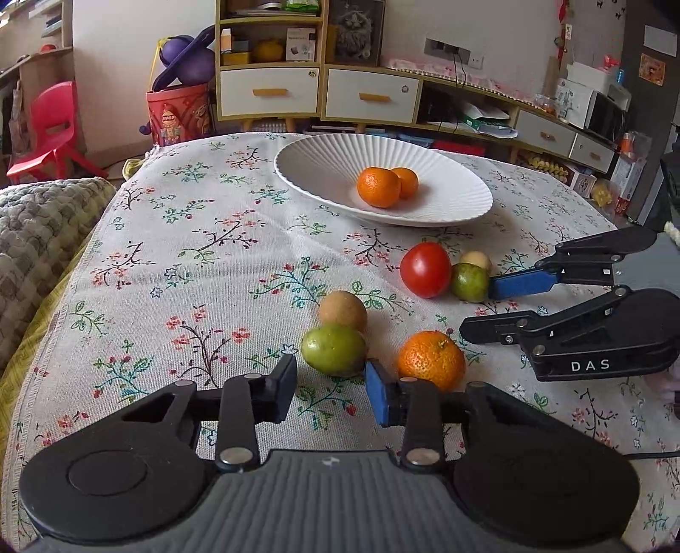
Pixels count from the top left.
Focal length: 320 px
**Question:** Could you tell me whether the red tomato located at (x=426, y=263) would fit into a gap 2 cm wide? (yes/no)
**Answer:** no

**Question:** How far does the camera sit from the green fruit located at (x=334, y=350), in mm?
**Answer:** 150

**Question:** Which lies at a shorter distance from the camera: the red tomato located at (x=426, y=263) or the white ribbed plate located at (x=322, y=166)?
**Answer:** red tomato

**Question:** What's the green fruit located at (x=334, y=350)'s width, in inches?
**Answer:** 1.3

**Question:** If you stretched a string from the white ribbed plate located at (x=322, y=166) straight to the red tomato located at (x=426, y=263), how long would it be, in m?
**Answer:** 0.169

